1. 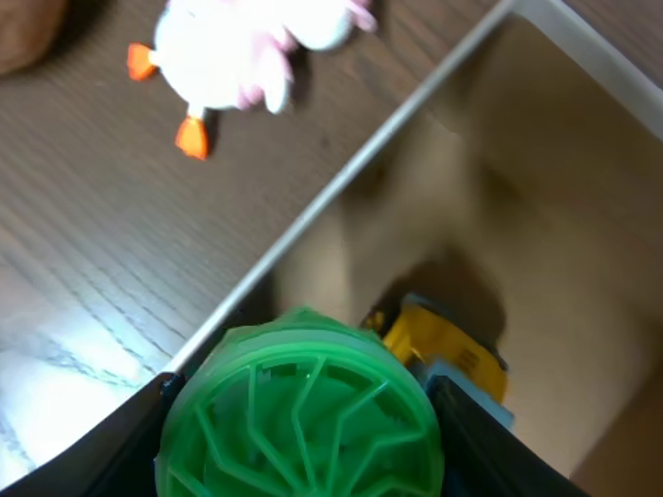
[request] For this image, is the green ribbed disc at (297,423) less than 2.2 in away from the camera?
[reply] Nope.
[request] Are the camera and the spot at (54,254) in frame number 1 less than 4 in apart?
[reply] Nope.
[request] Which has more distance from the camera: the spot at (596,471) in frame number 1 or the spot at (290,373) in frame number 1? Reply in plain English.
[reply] For the spot at (290,373) in frame number 1 versus the spot at (596,471) in frame number 1, the deeper object is the spot at (596,471) in frame number 1.
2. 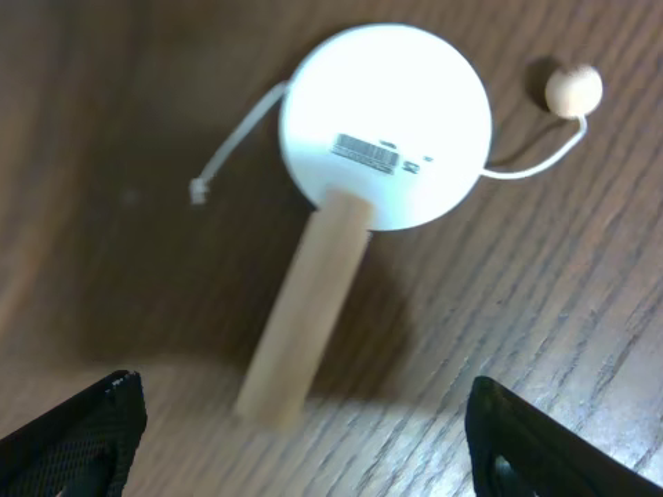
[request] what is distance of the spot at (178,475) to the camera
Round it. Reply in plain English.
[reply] The camera sees the spot at (178,475) at a depth of 5 in.
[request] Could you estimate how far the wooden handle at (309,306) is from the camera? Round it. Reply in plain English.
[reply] The wooden handle at (309,306) has a depth from the camera of 4 in.
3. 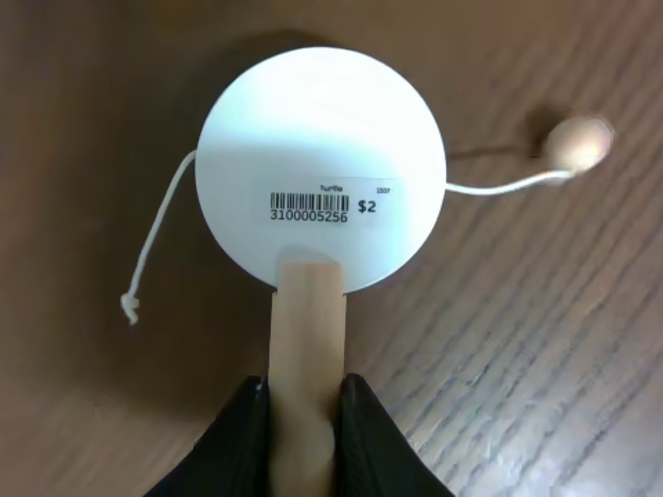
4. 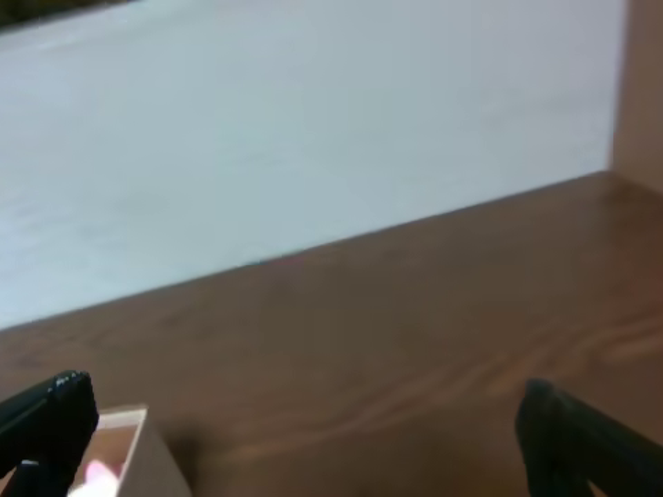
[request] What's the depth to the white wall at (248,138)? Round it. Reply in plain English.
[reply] In camera coordinates, the white wall at (248,138) has a depth of 23 in.
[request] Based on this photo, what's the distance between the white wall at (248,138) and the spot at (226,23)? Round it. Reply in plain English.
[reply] Measured in 3D, the distance from the white wall at (248,138) to the spot at (226,23) is 6 in.
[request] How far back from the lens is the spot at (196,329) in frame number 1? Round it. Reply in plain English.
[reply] The camera depth at the spot at (196,329) in frame number 1 is 8 in.
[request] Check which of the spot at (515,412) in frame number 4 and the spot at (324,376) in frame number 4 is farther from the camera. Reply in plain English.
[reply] Between the spot at (515,412) in frame number 4 and the spot at (324,376) in frame number 4, the more distant from the lens is the spot at (324,376) in frame number 4.
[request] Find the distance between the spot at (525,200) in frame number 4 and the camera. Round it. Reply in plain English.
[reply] The spot at (525,200) in frame number 4 appears at a camera distance of 27 in.
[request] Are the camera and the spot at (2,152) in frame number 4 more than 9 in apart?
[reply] Yep.
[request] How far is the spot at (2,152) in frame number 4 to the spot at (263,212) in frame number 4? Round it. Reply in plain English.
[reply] The spot at (2,152) in frame number 4 and the spot at (263,212) in frame number 4 sit about 14 in from each other.
